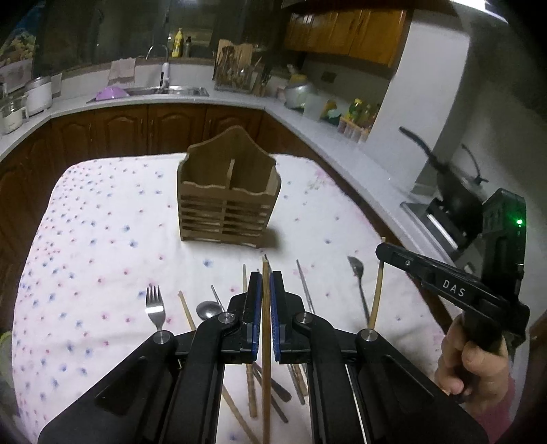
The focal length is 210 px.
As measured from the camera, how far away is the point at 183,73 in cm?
123.7

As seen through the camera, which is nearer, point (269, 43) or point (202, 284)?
point (202, 284)

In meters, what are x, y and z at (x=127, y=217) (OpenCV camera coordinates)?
(-0.258, -0.013, 0.340)

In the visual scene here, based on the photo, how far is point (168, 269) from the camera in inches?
11.50

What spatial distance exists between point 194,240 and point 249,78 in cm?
151.2

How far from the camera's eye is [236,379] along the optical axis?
0.203 metres

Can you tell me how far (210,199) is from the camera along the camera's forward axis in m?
0.294

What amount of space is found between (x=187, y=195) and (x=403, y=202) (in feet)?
1.962

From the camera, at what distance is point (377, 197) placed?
1.791 feet

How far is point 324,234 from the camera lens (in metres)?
0.443

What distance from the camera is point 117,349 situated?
18.2 centimetres

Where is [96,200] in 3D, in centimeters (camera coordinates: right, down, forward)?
(-35.7, -5.1, 34.6)

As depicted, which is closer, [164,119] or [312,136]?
[312,136]

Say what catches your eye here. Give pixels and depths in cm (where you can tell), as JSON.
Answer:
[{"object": "wooden chopstick", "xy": [266, 342]}, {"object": "wooden two-compartment utensil holder", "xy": [227, 200], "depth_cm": 29.7}, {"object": "fork", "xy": [155, 309], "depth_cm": 24.0}, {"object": "white floral cloth", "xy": [103, 239], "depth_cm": 28.9}, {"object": "spoon", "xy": [208, 309], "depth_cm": 26.4}]

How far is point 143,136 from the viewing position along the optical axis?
1.036 m

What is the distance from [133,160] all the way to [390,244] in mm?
595

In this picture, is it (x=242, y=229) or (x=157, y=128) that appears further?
(x=157, y=128)

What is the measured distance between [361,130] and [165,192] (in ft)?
3.143
